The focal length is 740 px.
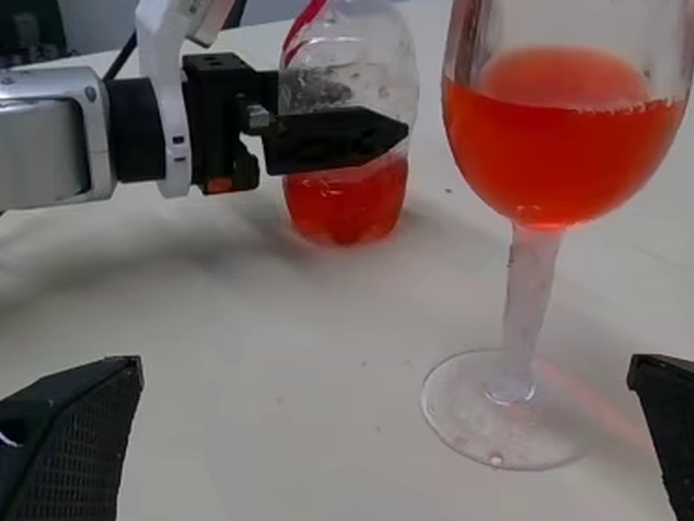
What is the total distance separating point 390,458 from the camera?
27.4cm

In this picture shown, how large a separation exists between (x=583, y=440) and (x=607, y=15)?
0.532 feet

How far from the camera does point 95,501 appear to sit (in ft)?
0.269

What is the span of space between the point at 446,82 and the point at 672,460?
0.143 meters

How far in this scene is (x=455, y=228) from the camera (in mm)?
427

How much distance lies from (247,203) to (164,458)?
0.206 metres

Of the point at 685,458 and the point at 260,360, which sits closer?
the point at 685,458

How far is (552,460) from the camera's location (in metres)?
0.271

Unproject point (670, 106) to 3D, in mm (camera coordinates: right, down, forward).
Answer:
(86, -41, 202)

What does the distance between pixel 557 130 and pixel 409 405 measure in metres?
0.141

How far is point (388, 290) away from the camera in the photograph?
1.217ft

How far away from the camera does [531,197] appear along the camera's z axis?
21.1 cm

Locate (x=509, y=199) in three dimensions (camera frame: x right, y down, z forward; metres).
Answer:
(0.047, -0.017, 0.216)

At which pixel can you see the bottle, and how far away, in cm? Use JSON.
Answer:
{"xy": [351, 84], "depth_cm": 35.2}

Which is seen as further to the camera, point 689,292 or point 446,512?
point 689,292

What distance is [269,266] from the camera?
387mm

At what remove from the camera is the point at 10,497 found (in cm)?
6.2
